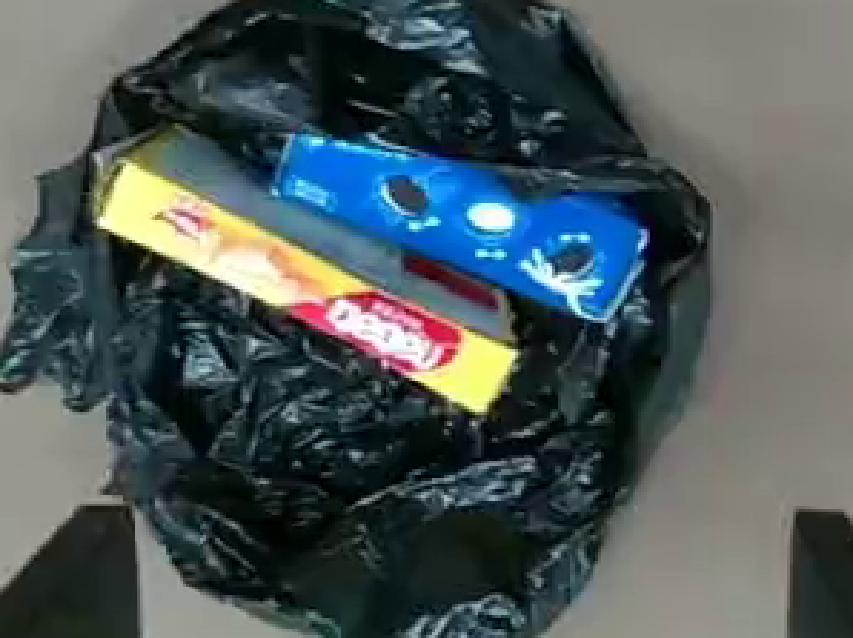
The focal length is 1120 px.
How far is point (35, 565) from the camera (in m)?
0.132
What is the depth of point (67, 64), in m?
0.565
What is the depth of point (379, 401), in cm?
61.6
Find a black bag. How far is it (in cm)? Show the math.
Position in the image: (359, 513)
Edge pixels: (188, 581), (551, 5)
Size in the image = √((551 − 188)² + (581 − 5)²) = 681 px
Real size ≈ 35.8 cm
Depth = focal length × real size / size in the image = 1120 × 35.8 / 681 = 58.9 cm
